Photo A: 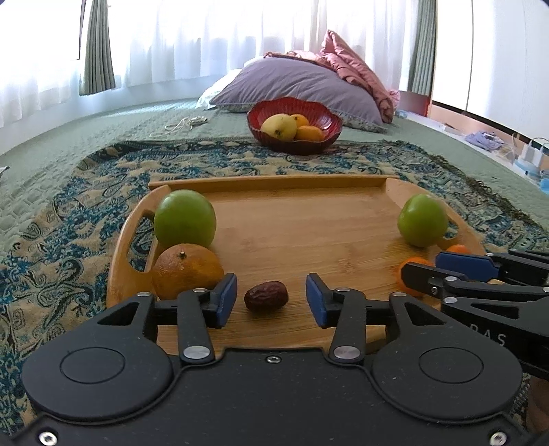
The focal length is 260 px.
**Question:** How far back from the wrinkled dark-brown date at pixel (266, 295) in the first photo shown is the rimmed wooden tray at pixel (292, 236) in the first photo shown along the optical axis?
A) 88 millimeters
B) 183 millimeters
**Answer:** A

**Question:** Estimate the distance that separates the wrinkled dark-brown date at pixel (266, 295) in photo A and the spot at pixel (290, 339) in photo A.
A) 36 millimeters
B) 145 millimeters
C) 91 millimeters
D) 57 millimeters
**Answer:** A

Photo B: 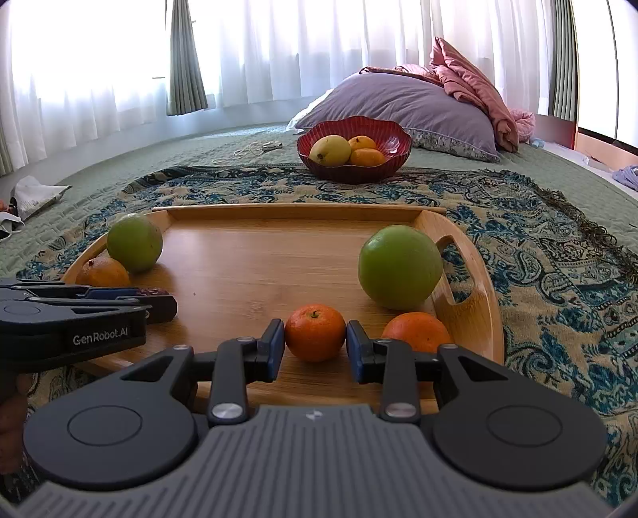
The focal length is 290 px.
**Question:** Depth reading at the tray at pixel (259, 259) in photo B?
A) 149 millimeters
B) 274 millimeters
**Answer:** B

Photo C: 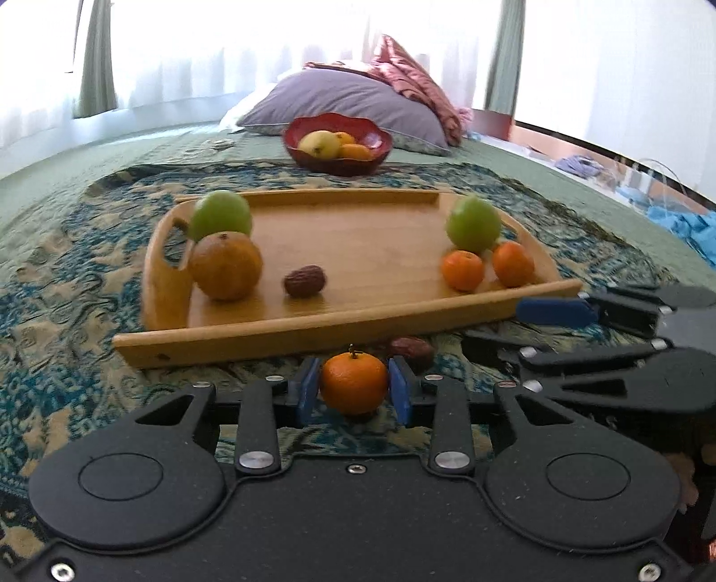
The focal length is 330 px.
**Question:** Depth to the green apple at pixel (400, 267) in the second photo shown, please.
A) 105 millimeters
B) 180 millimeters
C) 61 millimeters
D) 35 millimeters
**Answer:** B

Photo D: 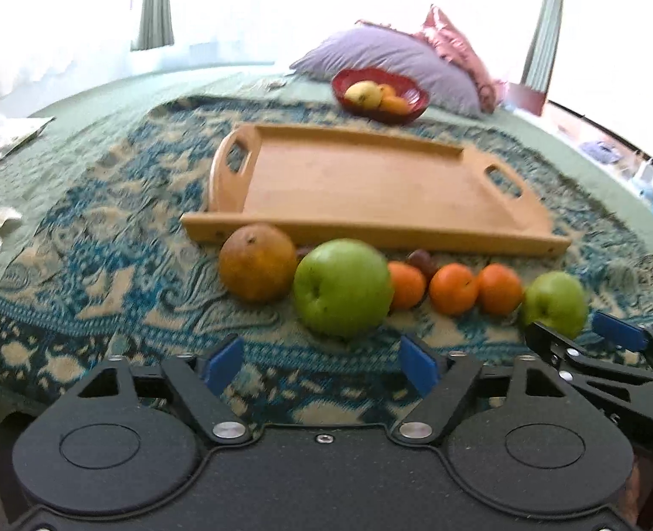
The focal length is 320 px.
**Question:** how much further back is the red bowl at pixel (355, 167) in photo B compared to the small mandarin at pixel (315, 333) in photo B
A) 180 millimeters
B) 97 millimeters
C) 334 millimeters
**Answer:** C

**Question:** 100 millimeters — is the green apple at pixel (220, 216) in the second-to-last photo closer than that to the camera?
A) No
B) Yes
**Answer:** A

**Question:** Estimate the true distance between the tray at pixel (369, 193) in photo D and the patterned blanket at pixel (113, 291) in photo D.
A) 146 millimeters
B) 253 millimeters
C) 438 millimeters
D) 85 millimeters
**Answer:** B

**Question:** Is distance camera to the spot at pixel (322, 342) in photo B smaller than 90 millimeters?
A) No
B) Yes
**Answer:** A

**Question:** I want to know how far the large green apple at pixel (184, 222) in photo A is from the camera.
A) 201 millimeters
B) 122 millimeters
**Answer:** A

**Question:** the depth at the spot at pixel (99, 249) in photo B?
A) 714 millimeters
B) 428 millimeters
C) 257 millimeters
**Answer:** C

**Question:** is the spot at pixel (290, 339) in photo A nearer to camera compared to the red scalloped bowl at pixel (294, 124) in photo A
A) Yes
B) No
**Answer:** A

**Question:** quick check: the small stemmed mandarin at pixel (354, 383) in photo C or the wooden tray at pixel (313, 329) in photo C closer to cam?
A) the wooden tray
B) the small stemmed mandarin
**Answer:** B

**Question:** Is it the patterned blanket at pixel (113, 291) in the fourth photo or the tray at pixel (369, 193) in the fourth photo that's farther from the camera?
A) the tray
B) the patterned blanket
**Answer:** A

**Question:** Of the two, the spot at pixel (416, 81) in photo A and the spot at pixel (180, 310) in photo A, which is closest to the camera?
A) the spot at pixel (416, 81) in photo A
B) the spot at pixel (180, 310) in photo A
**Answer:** B

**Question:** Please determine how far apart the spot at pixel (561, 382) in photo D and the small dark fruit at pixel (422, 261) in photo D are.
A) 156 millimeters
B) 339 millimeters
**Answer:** A

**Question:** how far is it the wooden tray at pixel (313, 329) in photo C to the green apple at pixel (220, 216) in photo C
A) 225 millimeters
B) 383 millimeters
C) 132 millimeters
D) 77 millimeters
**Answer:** C

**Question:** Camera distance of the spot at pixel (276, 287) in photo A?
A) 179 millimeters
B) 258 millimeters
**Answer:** A

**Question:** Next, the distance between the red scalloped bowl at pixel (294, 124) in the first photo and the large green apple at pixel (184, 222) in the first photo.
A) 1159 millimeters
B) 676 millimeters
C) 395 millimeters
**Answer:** C

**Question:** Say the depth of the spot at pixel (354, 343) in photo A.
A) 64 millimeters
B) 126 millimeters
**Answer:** A

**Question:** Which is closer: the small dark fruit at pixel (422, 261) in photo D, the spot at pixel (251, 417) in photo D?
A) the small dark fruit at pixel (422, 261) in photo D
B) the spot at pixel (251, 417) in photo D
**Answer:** B

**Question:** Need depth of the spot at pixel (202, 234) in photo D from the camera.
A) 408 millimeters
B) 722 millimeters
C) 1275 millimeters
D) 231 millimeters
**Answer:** D

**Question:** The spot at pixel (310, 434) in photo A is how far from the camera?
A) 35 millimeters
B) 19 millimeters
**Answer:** A

